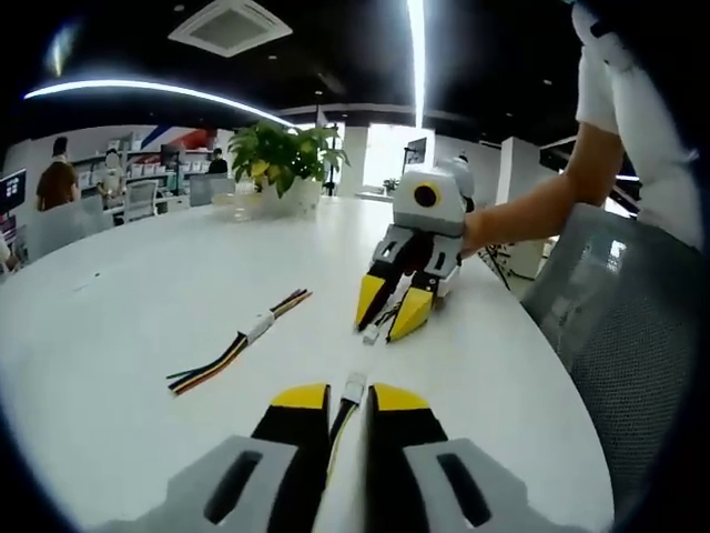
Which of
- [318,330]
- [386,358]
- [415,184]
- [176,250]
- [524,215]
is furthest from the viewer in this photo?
[176,250]

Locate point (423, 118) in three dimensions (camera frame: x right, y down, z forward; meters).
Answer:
(1.703, -3.766, 4.470)

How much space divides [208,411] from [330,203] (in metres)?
1.171

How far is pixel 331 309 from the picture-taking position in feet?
0.694

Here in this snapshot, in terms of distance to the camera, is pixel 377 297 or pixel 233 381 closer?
pixel 233 381

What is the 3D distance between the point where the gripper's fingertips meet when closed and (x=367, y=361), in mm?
31

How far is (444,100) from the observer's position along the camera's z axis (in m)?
3.296

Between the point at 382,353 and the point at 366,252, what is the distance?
24.8cm

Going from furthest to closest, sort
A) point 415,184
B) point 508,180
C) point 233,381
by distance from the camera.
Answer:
point 508,180
point 415,184
point 233,381

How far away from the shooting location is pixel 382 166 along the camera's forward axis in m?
5.074

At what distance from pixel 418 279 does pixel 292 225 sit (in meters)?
0.434

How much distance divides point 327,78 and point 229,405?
481.3 cm

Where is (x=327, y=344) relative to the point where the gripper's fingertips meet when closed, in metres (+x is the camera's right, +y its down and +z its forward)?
(-0.015, -0.001, 0.041)

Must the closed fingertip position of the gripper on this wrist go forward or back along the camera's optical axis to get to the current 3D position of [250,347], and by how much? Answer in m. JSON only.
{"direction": "forward", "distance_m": 0.026}

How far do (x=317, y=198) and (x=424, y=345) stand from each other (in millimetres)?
610

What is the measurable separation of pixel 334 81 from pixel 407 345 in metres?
4.843

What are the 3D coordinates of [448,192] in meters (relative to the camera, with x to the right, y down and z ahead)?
(0.093, -0.081, 0.202)

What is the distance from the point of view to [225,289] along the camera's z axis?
0.734 feet

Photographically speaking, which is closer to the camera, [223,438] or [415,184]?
[223,438]

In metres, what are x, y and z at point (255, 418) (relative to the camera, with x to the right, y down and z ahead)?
(-0.050, 0.074, 0.098)

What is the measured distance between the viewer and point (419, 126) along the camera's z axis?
175.07 inches

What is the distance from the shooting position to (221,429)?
0.086 m

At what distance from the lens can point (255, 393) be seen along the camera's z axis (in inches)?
4.48

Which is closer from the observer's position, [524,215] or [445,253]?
[445,253]

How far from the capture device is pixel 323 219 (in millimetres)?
680

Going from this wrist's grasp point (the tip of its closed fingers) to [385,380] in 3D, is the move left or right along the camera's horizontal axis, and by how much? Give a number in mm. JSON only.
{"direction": "right", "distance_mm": 24}

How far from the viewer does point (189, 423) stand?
8.2 centimetres
